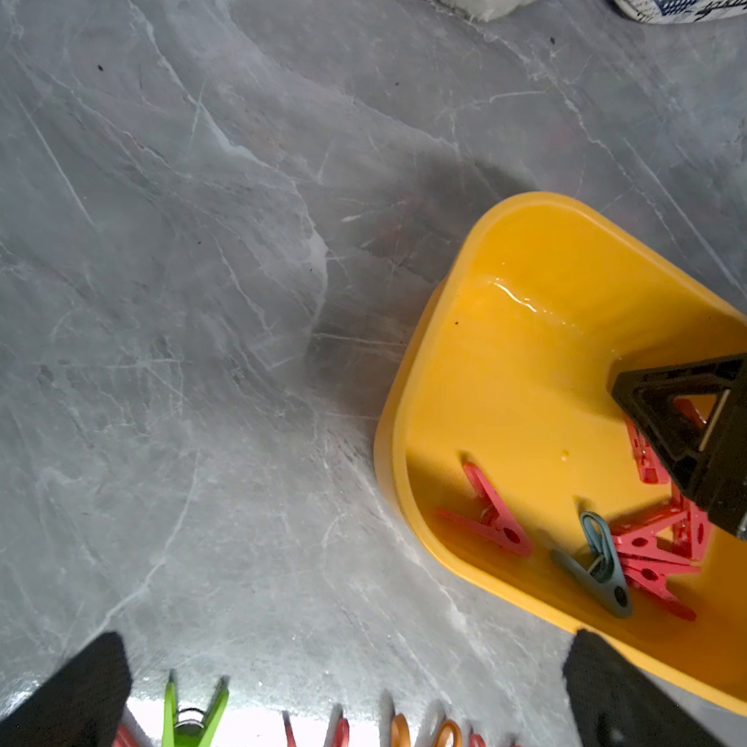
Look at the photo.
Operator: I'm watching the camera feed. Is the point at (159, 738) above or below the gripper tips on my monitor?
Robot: Below.
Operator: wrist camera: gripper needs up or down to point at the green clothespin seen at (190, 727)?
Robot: Down.
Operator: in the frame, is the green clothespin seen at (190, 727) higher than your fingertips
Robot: No.
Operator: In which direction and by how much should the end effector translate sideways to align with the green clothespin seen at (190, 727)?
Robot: 7.4 centimeters to the left.
